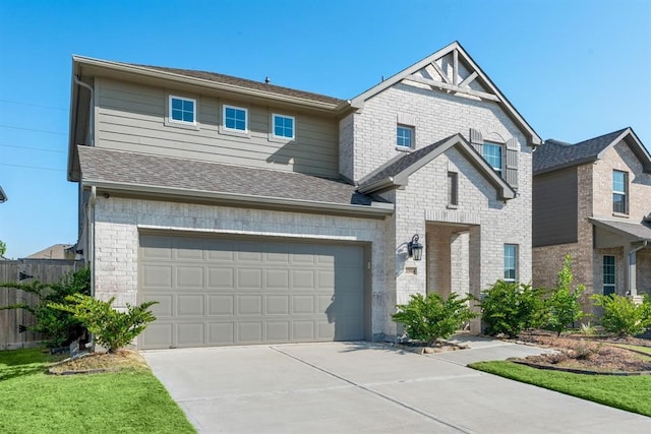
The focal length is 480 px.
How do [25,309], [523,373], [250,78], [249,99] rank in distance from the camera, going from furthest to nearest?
1. [250,78]
2. [249,99]
3. [25,309]
4. [523,373]

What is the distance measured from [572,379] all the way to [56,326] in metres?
9.46

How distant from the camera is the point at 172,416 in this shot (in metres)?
5.44

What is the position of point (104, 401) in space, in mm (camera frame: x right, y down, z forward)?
(-2699, 2259, 5871)

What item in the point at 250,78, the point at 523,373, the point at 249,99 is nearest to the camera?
the point at 523,373

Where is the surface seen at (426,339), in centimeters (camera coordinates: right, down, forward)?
(227, 276, 1080)

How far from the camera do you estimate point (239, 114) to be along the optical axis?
12953mm

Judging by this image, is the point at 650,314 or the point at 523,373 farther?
the point at 650,314

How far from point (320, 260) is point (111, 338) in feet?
16.4

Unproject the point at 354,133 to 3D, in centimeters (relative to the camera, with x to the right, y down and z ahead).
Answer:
(81, -234, 1348)

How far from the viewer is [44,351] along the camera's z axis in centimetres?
990

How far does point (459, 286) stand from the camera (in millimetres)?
14719

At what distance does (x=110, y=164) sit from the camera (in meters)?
10.2

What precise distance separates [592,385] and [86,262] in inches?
402

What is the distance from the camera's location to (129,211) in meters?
9.57

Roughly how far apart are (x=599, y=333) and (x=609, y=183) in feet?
22.2

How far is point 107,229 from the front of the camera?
30.6 ft

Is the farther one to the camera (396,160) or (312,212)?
(396,160)

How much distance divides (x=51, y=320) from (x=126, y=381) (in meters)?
3.66

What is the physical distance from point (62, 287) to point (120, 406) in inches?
209

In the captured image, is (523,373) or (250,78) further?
(250,78)

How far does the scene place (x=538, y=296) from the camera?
1247 cm

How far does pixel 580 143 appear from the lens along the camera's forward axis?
19.9 metres
